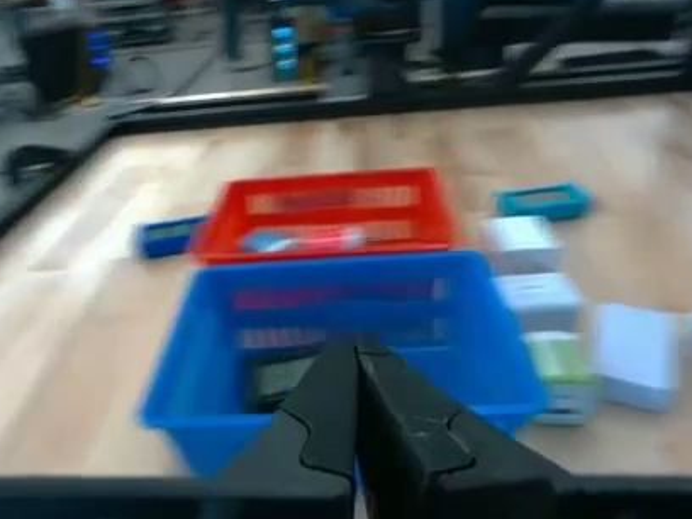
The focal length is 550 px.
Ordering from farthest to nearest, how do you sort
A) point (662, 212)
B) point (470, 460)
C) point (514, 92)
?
1. point (514, 92)
2. point (662, 212)
3. point (470, 460)

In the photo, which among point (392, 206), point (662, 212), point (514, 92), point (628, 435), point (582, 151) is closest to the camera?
point (628, 435)

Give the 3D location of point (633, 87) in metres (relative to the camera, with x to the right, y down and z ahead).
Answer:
(0.343, -0.206, 0.683)

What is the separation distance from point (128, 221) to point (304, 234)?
0.618ft

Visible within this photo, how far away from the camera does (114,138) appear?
69.9 centimetres

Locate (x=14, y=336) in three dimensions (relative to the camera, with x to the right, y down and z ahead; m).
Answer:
(-0.221, 0.051, 0.348)

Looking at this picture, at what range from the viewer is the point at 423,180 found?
393mm

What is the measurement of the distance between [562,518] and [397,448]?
36 millimetres

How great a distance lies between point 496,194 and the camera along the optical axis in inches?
17.82

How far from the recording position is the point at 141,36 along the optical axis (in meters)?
5.060

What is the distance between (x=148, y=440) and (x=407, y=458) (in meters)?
0.237

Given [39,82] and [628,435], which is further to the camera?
[39,82]

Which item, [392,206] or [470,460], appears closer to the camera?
[470,460]

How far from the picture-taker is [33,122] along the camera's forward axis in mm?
3829

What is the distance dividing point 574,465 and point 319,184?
0.785 ft

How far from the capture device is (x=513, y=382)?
0.230 meters

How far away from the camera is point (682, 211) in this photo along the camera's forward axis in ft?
1.422

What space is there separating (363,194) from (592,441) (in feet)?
0.713

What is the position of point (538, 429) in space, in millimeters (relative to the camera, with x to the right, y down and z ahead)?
(89, 80, 263)

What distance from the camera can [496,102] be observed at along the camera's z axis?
692 millimetres

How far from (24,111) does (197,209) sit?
14.653ft

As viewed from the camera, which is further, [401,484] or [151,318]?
[151,318]

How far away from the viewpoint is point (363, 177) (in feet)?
1.295
